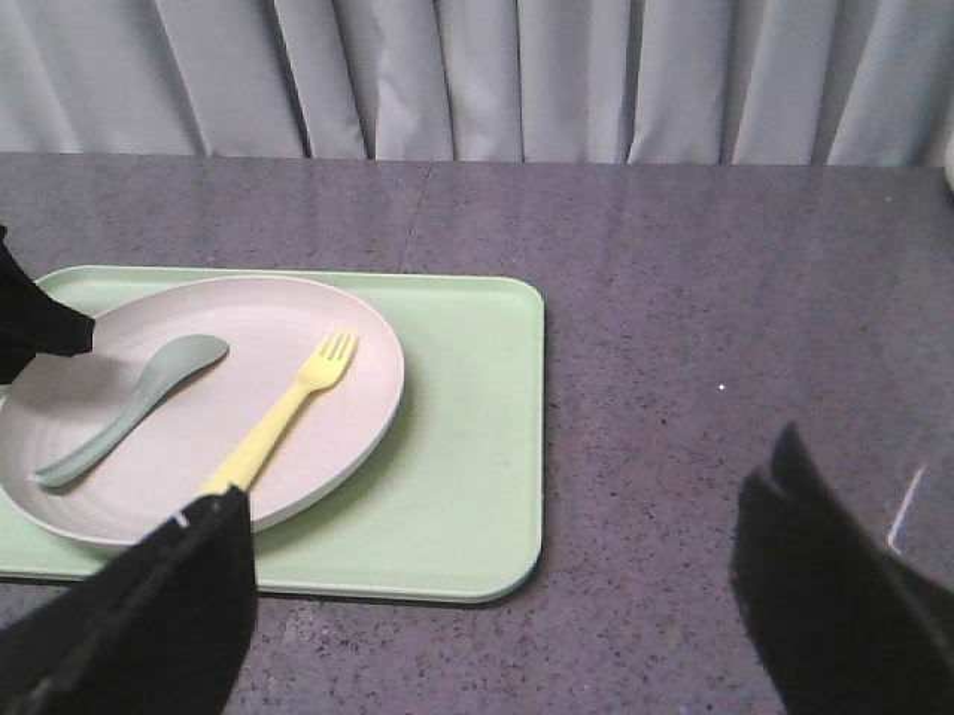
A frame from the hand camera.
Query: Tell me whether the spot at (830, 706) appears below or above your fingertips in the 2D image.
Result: Below.
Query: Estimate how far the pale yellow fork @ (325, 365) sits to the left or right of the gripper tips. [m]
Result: Left by 0.098 m.
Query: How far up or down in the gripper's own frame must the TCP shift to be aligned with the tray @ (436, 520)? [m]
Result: Down by 0.149 m.
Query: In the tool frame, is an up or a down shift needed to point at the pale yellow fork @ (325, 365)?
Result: Down.
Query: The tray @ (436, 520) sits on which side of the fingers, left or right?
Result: Left.
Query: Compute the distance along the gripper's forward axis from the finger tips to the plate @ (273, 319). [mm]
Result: Approx. 377 mm.
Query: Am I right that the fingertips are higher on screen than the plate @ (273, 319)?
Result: No.
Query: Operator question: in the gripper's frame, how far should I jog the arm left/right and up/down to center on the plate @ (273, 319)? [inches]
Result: Left by 5.6 in and down by 3.6 in.
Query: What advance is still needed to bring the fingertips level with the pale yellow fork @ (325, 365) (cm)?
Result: Approx. 32.9 cm.
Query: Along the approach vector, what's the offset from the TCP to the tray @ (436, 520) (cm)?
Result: Approx. 22.4 cm.
